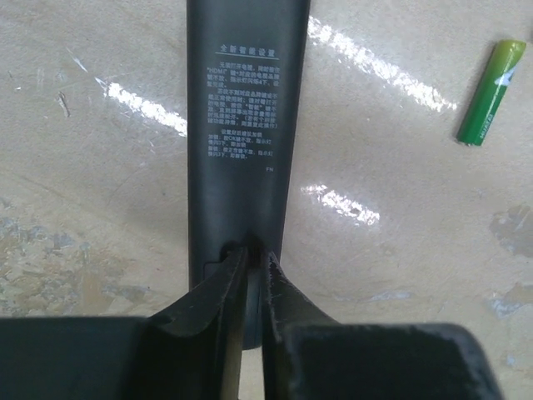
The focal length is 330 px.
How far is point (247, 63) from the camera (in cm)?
12.3
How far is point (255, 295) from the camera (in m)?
0.16
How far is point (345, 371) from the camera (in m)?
0.03
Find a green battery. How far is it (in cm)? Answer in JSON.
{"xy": [508, 52], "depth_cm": 13.0}
